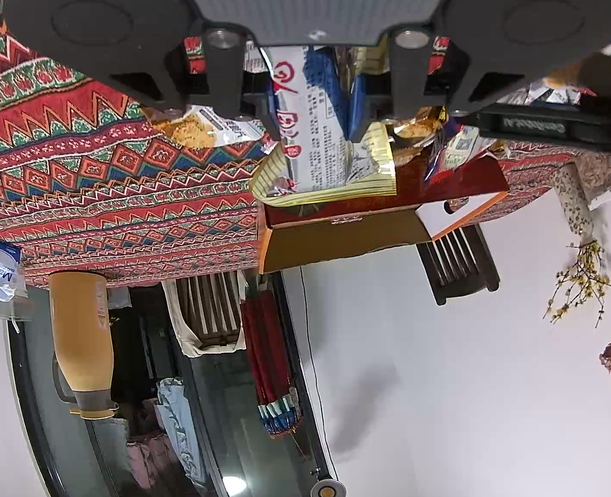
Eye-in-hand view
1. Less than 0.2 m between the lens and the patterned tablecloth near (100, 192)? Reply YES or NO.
NO
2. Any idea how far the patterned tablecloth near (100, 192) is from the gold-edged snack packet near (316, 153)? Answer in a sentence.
The direct distance between the patterned tablecloth near (100, 192) and the gold-edged snack packet near (316, 153) works out to 0.28 m.
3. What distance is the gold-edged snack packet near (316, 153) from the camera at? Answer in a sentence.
Measured from the camera, the gold-edged snack packet near (316, 153) is 0.13 m away.
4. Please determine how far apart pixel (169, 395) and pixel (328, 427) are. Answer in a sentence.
The direct distance between pixel (169, 395) and pixel (328, 427) works out to 1.29 m.
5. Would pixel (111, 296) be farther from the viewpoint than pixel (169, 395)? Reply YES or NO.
YES
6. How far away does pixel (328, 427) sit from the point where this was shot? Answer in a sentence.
From the viewpoint of this photo, pixel (328, 427) is 1.87 m away.
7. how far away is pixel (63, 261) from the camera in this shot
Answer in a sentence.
From where the picture was taken, pixel (63, 261) is about 0.47 m away.
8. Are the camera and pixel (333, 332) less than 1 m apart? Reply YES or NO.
NO
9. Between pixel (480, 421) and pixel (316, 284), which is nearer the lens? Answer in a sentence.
In the comparison between pixel (316, 284) and pixel (480, 421), the closer to the camera is pixel (480, 421).
